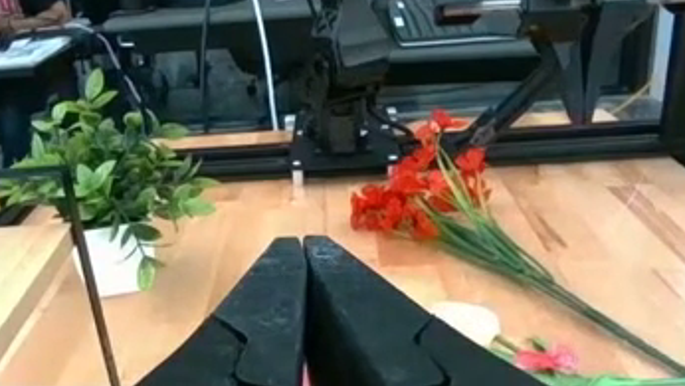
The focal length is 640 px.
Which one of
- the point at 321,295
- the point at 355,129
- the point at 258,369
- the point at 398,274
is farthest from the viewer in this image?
the point at 355,129

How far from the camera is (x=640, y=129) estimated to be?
794mm

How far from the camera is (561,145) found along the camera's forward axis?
77.0 centimetres

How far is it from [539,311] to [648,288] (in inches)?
3.59

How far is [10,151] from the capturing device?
214.7 centimetres

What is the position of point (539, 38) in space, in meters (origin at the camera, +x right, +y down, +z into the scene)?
(0.128, -0.103, 0.446)

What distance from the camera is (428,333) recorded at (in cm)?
7.5

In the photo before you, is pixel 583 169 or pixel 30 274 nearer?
pixel 30 274

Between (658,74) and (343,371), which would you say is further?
(658,74)

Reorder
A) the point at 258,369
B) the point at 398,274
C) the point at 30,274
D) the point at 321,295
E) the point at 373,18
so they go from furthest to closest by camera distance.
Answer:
1. the point at 373,18
2. the point at 398,274
3. the point at 30,274
4. the point at 321,295
5. the point at 258,369

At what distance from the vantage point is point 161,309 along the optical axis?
1.693 feet

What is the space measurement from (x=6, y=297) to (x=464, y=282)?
37.2 cm

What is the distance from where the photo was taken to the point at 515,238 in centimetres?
61.1

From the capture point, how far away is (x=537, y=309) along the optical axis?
50.7cm

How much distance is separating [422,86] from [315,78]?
14.58 inches

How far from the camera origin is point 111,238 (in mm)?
487

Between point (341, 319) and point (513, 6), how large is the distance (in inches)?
15.80

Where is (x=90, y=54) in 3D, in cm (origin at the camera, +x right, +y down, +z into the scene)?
(-89.4, -49.1, 214.6)

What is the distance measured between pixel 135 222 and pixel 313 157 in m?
0.298

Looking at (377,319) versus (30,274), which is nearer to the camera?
(377,319)

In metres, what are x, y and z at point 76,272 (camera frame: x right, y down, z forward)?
(-0.245, 0.074, 0.562)

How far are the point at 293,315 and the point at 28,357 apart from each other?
0.459 metres

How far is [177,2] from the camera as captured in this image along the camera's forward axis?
112.1cm
